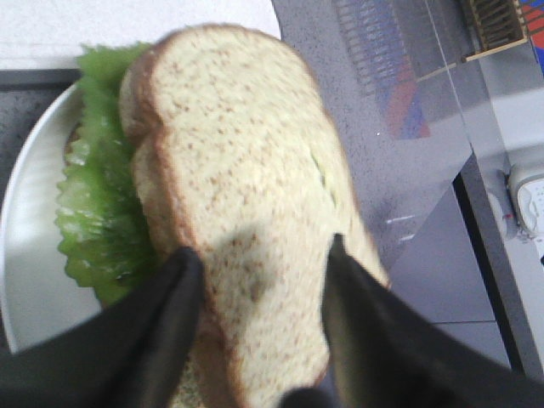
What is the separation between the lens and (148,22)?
8.32 inches

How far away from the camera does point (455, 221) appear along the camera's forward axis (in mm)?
957

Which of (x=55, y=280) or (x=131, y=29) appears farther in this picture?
(x=131, y=29)

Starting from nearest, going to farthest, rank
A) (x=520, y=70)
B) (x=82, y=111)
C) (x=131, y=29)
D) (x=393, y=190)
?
(x=82, y=111) < (x=131, y=29) < (x=393, y=190) < (x=520, y=70)

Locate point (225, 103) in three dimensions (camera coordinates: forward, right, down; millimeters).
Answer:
(151, -17, -30)

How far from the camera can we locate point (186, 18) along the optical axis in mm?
236

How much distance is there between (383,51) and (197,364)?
0.493 meters

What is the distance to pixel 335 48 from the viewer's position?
0.413 m

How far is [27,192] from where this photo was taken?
14.0cm

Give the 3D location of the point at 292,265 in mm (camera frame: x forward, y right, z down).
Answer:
(161, 8, 31)

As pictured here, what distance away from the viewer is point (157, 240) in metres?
0.134

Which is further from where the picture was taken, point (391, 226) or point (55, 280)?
point (391, 226)

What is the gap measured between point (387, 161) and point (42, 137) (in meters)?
0.374

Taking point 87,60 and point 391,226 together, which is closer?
point 87,60

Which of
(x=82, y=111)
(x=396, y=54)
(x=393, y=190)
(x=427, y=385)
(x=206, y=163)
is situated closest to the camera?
(x=427, y=385)

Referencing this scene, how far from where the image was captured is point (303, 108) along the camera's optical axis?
18.3 centimetres

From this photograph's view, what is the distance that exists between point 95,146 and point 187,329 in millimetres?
74

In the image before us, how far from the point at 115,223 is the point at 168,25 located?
0.124 metres

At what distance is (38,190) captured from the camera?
145 millimetres

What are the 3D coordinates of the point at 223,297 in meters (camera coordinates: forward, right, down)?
(0.135, -0.016, 0.036)

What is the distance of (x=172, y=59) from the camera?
0.139 meters
